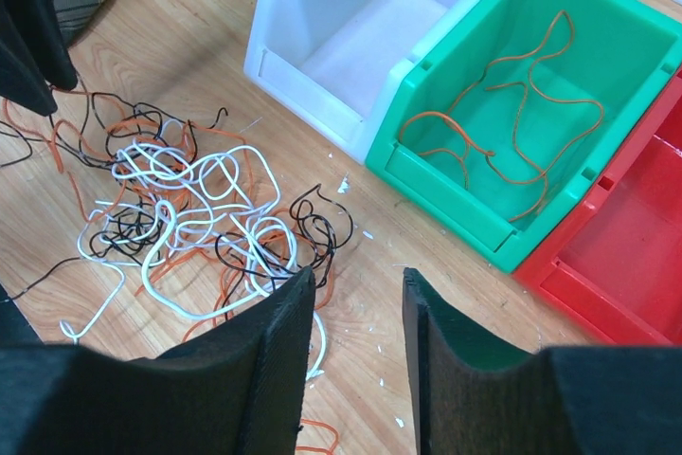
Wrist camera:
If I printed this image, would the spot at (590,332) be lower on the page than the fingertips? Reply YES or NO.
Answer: YES
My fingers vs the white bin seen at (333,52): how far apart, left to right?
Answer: 0.031 meters left
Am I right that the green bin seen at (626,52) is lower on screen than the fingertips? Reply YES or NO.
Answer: NO
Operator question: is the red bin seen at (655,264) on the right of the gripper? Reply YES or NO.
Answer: YES
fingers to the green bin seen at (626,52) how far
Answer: ~0.255 meters
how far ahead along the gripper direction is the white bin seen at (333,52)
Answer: ~0.250 meters
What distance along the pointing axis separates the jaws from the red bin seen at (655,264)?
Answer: ~0.079 meters
